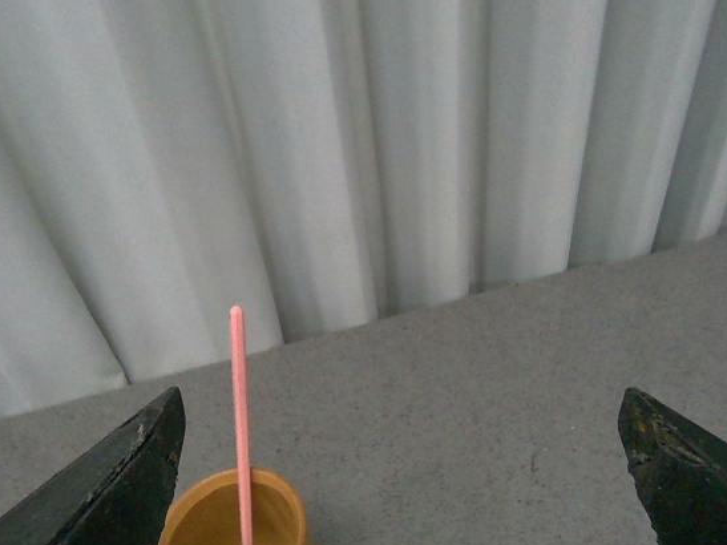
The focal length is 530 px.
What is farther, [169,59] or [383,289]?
[383,289]

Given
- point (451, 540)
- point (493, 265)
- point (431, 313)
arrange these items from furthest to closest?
point (493, 265) → point (431, 313) → point (451, 540)

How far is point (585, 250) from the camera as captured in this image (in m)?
0.679

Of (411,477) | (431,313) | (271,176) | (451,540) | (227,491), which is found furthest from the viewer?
(431,313)

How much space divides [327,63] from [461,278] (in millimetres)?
288

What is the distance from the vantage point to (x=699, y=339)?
0.524m

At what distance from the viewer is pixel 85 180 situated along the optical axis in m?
0.449

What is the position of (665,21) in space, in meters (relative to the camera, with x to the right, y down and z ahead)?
(0.290, -0.241, 0.518)

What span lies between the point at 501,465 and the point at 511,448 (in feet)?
0.063

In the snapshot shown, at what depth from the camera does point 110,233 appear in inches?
18.84

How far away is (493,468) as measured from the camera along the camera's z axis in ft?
1.404

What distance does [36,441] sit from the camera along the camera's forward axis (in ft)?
1.627

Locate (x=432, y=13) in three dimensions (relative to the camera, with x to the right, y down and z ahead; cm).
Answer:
(5.9, -22.2, 45.7)

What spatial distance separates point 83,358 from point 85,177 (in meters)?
0.186

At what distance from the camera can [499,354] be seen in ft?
1.750

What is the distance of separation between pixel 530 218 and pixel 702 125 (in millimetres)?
218

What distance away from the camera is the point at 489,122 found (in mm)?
577

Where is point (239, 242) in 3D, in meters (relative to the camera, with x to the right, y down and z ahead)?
(-0.119, -0.029, 0.506)

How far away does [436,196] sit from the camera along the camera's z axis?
21.97 inches

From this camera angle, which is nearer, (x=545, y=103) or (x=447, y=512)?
(x=447, y=512)

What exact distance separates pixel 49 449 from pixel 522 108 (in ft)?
1.891

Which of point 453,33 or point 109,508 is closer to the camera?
point 109,508
